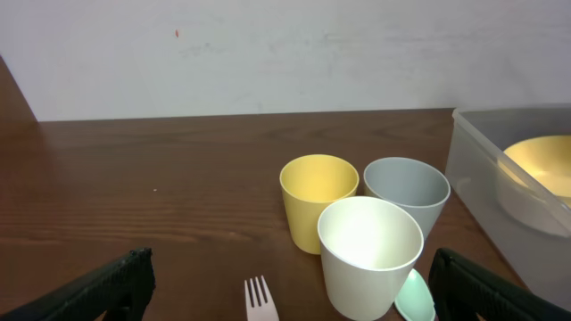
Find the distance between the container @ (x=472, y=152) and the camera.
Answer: 314mm
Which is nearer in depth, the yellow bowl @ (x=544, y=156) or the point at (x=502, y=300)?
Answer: the point at (x=502, y=300)
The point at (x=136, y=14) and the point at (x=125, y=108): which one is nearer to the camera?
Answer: the point at (x=136, y=14)
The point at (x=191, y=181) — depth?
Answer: 419mm
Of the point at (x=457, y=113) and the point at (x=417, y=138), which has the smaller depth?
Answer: the point at (x=457, y=113)
